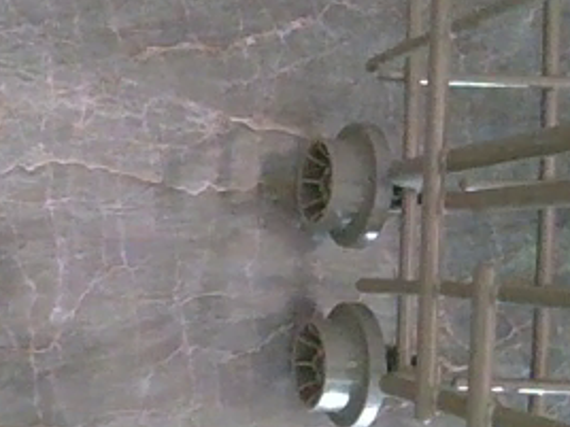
**Question:** I want to know how far point column 188, row 54 is from the camera.
A) 10.0 inches
B) 6.4 inches
**Answer:** A)

**Question:** Please report the distance between the lens and point column 443, row 419.
A) 5.6 inches
B) 41.6 inches
C) 10.9 inches
D) 21.3 inches
**Answer:** C)

**Question:** What is the depth value of point column 245, row 79?
A) 18.9 inches
B) 10.2 inches
**Answer:** B)

**Question:** I want to know how far point column 254, row 168 is from the camera.
A) 6.7 inches
B) 10.2 inches
**Answer:** B)

**Question:** Find the distance between point column 43, row 117 and the camera.
A) 9.3 inches
B) 6.6 inches
**Answer:** A)

**Question:** please estimate depth for point column 188, row 198
A) 16.9 inches
B) 9.9 inches
C) 29.1 inches
**Answer:** B)

**Question:** Let me check the distance from point column 188, row 198 to point column 245, row 79.
A) 1.6 inches
B) 3.1 inches
C) 0.8 inches
D) 6.1 inches
**Answer:** A)

**Question:** Point column 54, row 79 closer than 5 inches to the lens?
A) No
B) Yes
**Answer:** A)

